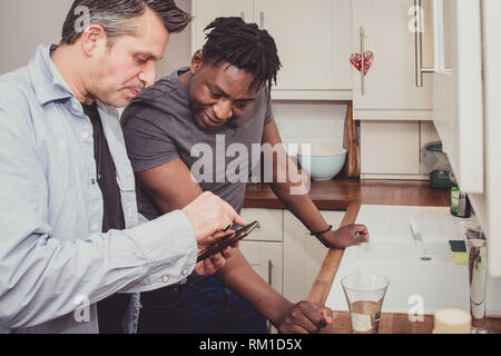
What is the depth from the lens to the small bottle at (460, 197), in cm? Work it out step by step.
Opposite edges: (453, 172), (452, 215)
Real size across the line of sight ≈ 16.7 cm
Size in the image = √((453 − 452)² + (215 − 172)²) = 43 px
Focal length ≈ 600 px
Depth = focal length × real size / size in the image = 600 × 16.7 / 43 = 233.0 cm
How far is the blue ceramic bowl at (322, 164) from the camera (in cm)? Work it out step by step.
Opposite edges: (297, 161), (345, 161)
Real size across the line of sight ≈ 25.8 cm
Size in the image = 345 − 297 = 48 px
Depth = focal length × real size / size in the image = 600 × 25.8 / 48 = 322.5 cm
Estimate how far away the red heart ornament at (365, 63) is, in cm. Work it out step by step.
Opposite edges: (365, 50), (364, 75)
Real size across the line of sight ≈ 12.3 cm
Size in the image = √((365 − 364)² + (75 − 50)²) = 25 px
Depth = focal length × real size / size in the image = 600 × 12.3 / 25 = 295.2 cm
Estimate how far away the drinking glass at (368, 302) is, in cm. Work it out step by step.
Opposite edges: (364, 272), (364, 333)
Real size across the line of sight ≈ 12.9 cm
Size in the image = 333 − 272 = 61 px
Depth = focal length × real size / size in the image = 600 × 12.9 / 61 = 126.9 cm
